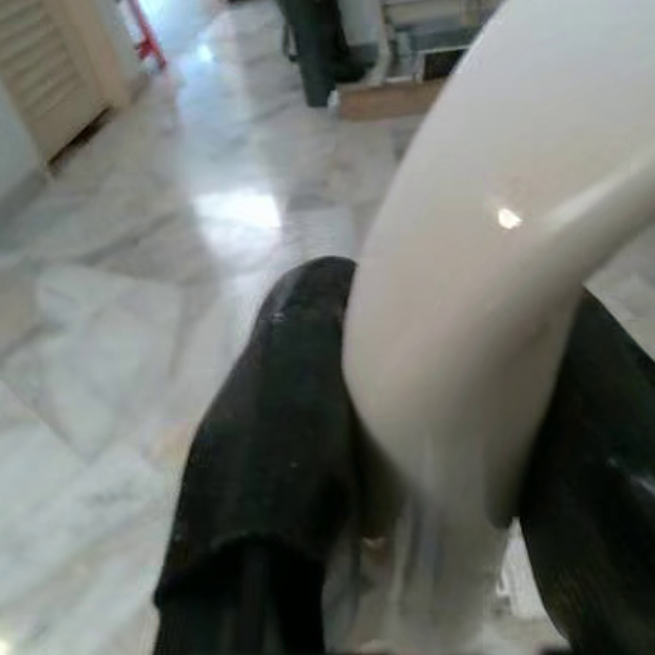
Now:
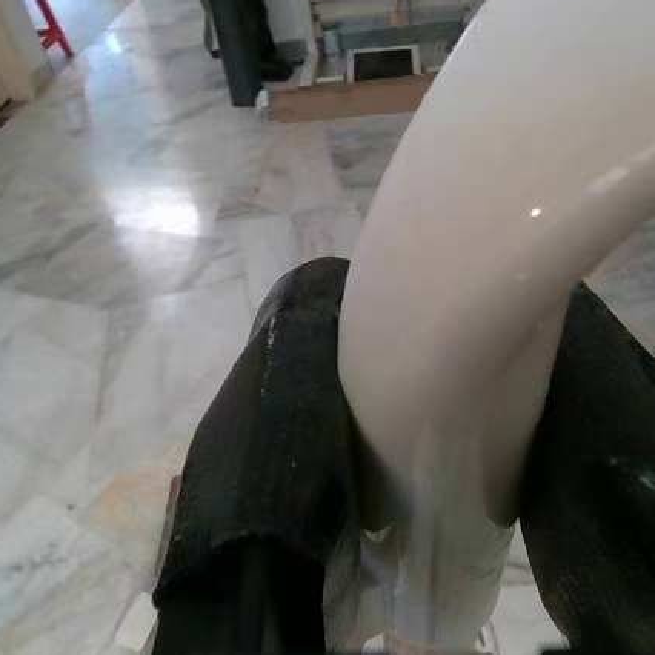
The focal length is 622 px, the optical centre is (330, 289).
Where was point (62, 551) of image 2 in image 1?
[136, 488]
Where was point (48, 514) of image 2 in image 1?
[127, 457]
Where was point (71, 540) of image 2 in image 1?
[144, 480]
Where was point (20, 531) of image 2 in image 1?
[103, 470]
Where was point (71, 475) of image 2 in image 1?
[147, 426]
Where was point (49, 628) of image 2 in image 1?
[124, 549]
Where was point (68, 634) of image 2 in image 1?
[139, 555]
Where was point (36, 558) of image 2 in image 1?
[115, 493]
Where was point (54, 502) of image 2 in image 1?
[132, 448]
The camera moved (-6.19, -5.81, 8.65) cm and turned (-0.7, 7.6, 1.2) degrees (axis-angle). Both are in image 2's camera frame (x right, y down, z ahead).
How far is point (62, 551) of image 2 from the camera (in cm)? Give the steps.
Same point in image 1: (136, 488)
Lens distortion: small
With the camera's turn undone = (136, 488) rotated by (0.7, -7.6, -1.2) degrees = (46, 495)
Disparity in y = 495 - 551 = -56 px
Pixels from centre = 495 - 289 = 206 px
Depth = (focal length * move down - pixels from centre * move ahead) / disparity = (622 * (-5.81) - 206 * 8.65) / (-56) = (-3613.82 - 1781.9) / (-56) = -5395.72 / (-56) = 96.4 cm
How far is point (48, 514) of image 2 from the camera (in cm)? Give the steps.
Same point in image 1: (127, 457)
Lens distortion: small
With the camera's turn undone = (127, 457) rotated by (0.7, -7.6, -1.2) degrees = (36, 463)
Disparity in y = 463 - 514 = -51 px
Pixels from centre = 463 - 289 = 174 px
Depth = (focal length * move down - pixels from centre * move ahead) / disparity = (622 * (-5.81) - 174 * 8.65) / (-51) = (-3613.82 - 1505.1) / (-51) = -5118.92 / (-51) = 100.4 cm
